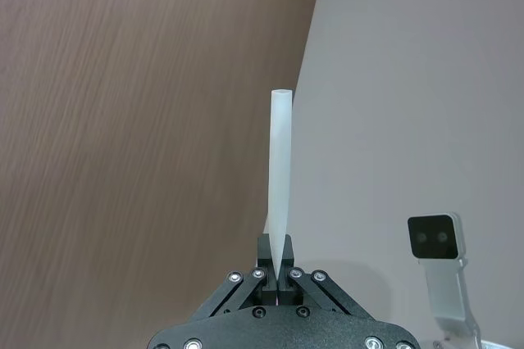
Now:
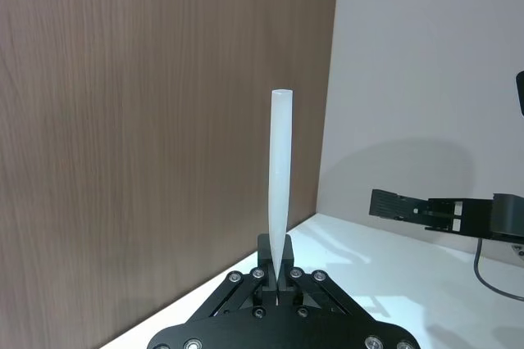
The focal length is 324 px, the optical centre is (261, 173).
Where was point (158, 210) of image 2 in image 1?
[79, 304]
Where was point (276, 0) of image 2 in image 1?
[236, 123]
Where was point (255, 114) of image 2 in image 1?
[199, 217]
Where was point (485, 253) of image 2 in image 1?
out of view
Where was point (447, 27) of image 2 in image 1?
[371, 170]
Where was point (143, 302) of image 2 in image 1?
out of view
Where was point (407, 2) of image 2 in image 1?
[342, 144]
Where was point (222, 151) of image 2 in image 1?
[160, 249]
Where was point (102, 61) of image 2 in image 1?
[68, 151]
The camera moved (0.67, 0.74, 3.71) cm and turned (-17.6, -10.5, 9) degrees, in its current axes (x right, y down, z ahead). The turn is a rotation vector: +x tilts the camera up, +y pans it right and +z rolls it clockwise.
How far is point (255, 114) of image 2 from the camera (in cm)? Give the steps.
Match in image 1: (199, 217)
Lens distortion: small
Without the rotation = (199, 217) rotated by (17.6, 10.5, -9) degrees = (259, 121)
Shift in y = 121 - 114 = 7 px, too small to triangulate
Depth by eye ≈ 56.2 cm
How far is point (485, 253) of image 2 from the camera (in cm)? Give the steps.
Match in image 1: out of view, so can't triangulate
Depth by eye ≈ 70.2 cm
